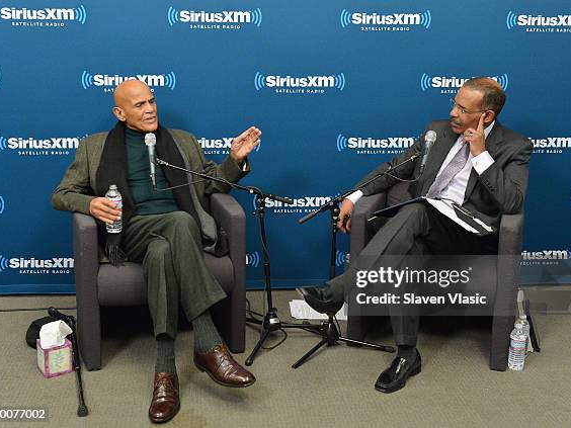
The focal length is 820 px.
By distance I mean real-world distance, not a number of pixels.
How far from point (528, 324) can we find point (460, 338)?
335mm

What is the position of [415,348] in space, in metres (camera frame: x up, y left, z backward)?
(-0.57, -0.55, -3.50)

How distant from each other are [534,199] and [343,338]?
1.51 m

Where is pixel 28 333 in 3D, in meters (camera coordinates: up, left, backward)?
(-0.53, 1.15, -3.68)

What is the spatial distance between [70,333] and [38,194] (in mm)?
1002

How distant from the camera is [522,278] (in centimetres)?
459

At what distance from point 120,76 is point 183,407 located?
1770 millimetres

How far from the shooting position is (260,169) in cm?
432

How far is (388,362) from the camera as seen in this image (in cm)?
357

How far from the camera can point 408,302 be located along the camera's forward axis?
136 inches

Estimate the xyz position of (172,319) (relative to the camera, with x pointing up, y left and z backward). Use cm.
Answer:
(-42, 45, -326)

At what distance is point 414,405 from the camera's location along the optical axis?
3.19m

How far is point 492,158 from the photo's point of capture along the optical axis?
355cm

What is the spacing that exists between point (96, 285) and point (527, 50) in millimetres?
2519

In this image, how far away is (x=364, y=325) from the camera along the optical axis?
3760 mm

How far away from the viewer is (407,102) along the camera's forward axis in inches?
169

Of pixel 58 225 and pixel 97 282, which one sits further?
pixel 58 225

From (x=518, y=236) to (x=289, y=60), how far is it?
59.6 inches

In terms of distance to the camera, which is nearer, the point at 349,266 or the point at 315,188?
the point at 349,266

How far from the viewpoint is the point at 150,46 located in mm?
4081
